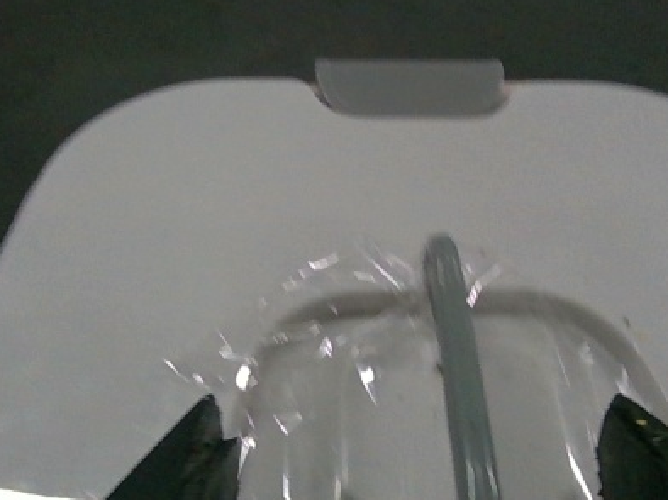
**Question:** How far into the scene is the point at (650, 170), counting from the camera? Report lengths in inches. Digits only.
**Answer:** 8.2

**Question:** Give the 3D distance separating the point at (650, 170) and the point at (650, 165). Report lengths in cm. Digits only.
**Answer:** 0.2

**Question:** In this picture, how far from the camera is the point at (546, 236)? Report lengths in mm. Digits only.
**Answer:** 185

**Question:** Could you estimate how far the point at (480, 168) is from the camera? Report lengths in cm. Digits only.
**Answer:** 20.6

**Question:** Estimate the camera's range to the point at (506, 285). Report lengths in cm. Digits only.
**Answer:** 17.0

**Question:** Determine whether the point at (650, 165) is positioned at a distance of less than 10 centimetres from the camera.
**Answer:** no

